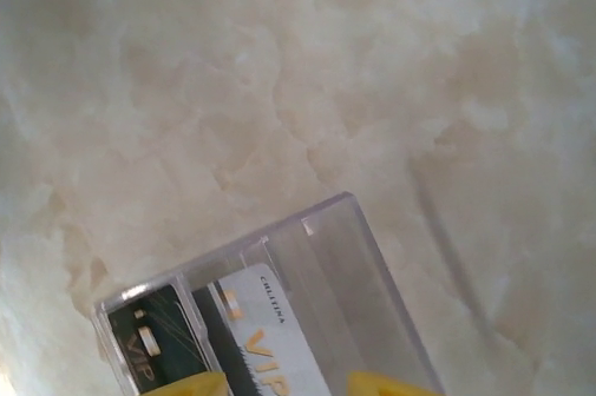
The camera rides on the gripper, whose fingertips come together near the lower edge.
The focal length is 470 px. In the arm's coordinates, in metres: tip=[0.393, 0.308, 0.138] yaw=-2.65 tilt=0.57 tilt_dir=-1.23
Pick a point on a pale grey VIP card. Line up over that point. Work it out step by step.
Pale grey VIP card: at (274, 369)
Spot straight below the gripper: (265, 341)
Error right in the picture ≈ 0.003 m
Error up in the picture ≈ -0.011 m
Picture right, in the arm's axes = (cos(yaw), sin(yaw)) = (cos(-2.65), sin(-2.65)) = (-0.882, -0.472)
Picture up, in the arm's axes = (-sin(yaw), cos(yaw)) = (0.472, -0.882)
Move = error right × picture right + error up × picture up = 0.003 × (-0.882, -0.472) + (-0.011) × (0.472, -0.882) = (-0.008, 0.008) m
Target = tip + move = (0.393, 0.308) + (-0.008, 0.008) = (0.385, 0.316) m
Length of the move = √((-0.008)² + 0.008²) = 0.011 m
Lined up already (within 0.02 m)? 0.011 < 0.02, so yes
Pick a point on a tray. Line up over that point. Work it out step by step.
Tray: at (367, 251)
Spot straight below the gripper: (265, 341)
Error right in the picture ≈ 0.052 m
Error up in the picture ≈ 0.035 m
Picture right, in the arm's axes = (cos(yaw), sin(yaw)) = (cos(-2.65), sin(-2.65)) = (-0.882, -0.472)
Picture up, in the arm's axes = (-sin(yaw), cos(yaw)) = (0.472, -0.882)
Move = error right × picture right + error up × picture up = 0.052 × (-0.882, -0.472) + 0.035 × (0.472, -0.882) = (-0.029, -0.055) m
Target = tip + move = (0.393, 0.308) + (-0.029, -0.055) = (0.364, 0.253) m
Length of the move = √((-0.029)² + (-0.055)²) = 0.062 m
Lined up already (within 0.02 m)? 0.062 ≥ 0.02, so no
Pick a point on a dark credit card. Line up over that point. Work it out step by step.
Dark credit card: at (150, 340)
Spot straight below the gripper: (265, 341)
Error right in the picture ≈ -0.044 m
Error up in the picture ≈ -0.002 m
Picture right, in the arm's axes = (cos(yaw), sin(yaw)) = (cos(-2.65), sin(-2.65)) = (-0.882, -0.472)
Picture up, in the arm's axes = (-sin(yaw), cos(yaw)) = (0.472, -0.882)
Move = error right × picture right + error up × picture up = -0.044 × (-0.882, -0.472) + (-0.002) × (0.472, -0.882) = (0.038, 0.023) m
Target = tip + move = (0.393, 0.308) + (0.038, 0.023) = (0.431, 0.331) m
Length of the move = √(0.038² + 0.023²) = 0.044 m
Lined up already (within 0.02 m)? 0.044 ≥ 0.02, so no
